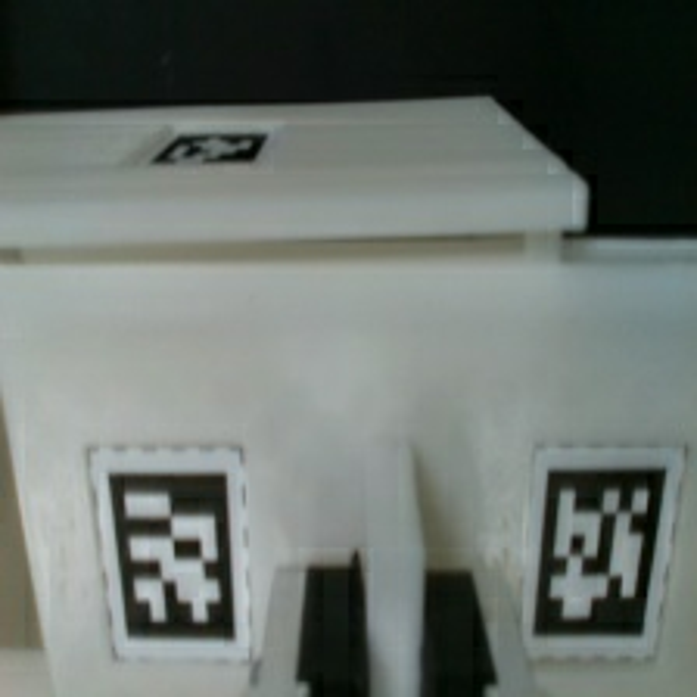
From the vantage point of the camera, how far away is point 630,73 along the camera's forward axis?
0.398ft

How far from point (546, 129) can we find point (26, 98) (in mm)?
132

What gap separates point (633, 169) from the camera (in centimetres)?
12.6

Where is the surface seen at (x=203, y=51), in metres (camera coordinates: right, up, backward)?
(-0.037, 0.041, -0.122)

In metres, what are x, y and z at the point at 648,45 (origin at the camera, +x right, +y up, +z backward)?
(0.072, 0.041, -0.120)

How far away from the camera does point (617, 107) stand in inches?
4.85

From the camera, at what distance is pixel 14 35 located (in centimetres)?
12.2

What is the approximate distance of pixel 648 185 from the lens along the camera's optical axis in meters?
0.127

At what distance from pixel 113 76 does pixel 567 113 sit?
0.114 metres

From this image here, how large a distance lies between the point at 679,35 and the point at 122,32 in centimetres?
13.6

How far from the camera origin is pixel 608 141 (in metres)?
0.125

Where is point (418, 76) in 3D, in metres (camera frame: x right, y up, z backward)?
(0.016, 0.037, -0.123)

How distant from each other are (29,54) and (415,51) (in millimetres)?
96

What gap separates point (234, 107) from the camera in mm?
123

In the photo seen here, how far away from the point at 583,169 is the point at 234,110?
0.291ft

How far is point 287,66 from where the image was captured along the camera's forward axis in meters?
0.123

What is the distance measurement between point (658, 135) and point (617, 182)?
0.011 m

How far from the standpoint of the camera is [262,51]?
0.122m
